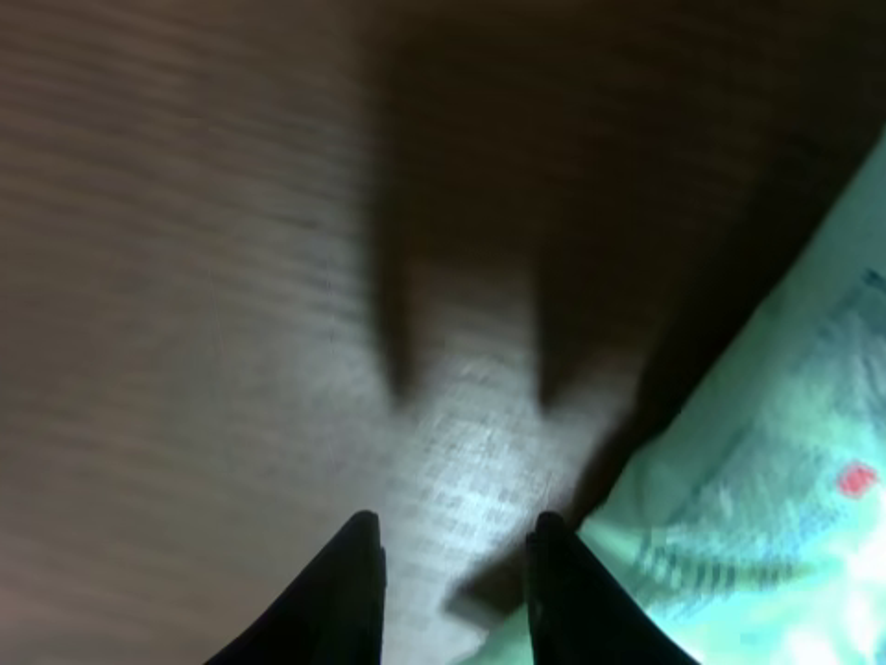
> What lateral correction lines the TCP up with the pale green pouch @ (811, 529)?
I'd say 6.1 cm to the right.
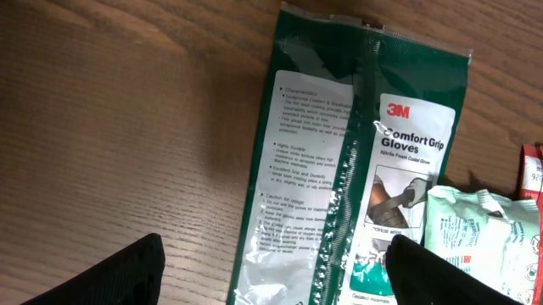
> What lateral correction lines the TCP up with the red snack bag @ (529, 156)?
I'd say 19.2 cm to the right.
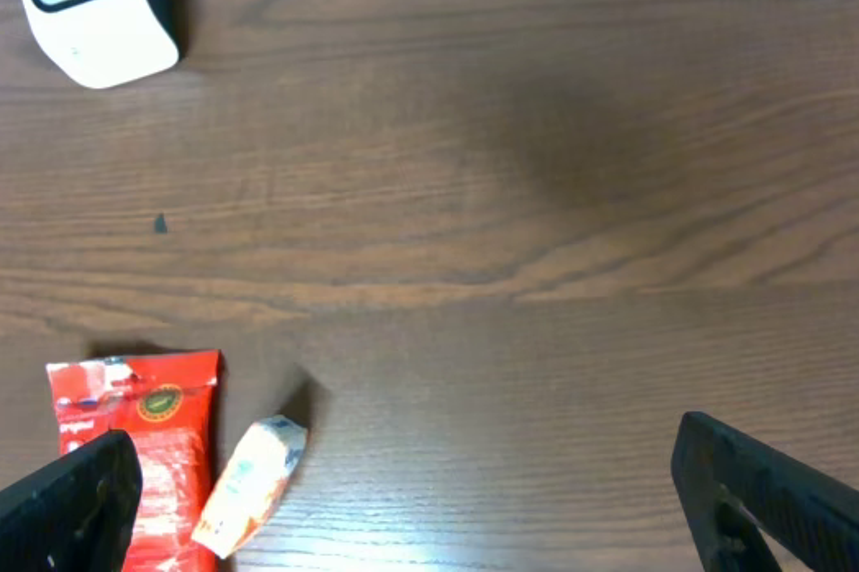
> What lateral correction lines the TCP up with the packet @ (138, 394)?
I'd say 16.8 cm to the left.
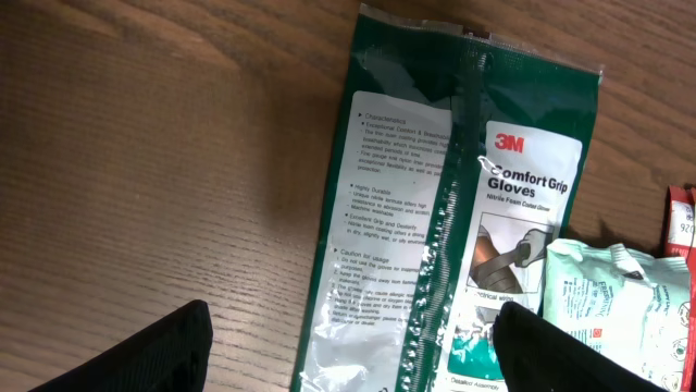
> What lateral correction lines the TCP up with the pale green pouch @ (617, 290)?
I'd say 14.0 cm to the right.
